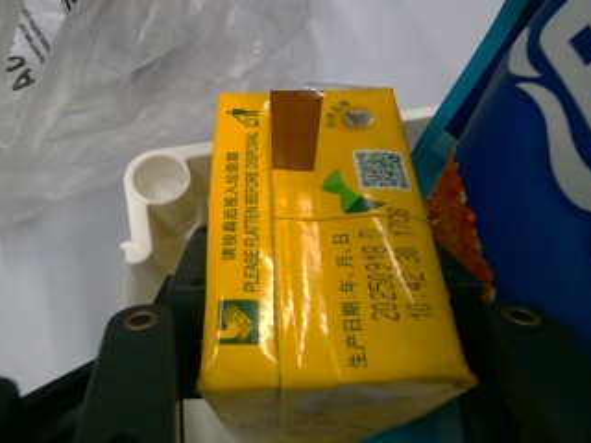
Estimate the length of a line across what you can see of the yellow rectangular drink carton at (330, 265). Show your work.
True size ≈ 4.2 cm
Edges: (207, 265), (440, 265)
Size in the image = 440 − 207 = 233 px
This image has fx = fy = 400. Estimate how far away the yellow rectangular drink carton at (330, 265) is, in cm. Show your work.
Distance = focal length × true size / size in the image = 400 × 4.2 / 233 = 7.2 cm
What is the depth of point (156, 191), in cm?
12.1
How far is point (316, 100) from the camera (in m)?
0.090
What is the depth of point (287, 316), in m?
0.068
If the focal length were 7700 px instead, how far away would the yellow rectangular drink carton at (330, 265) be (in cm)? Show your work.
Distance = focal length × true size / size in the image = 7700 × 4.2 / 233 = 138.8 cm
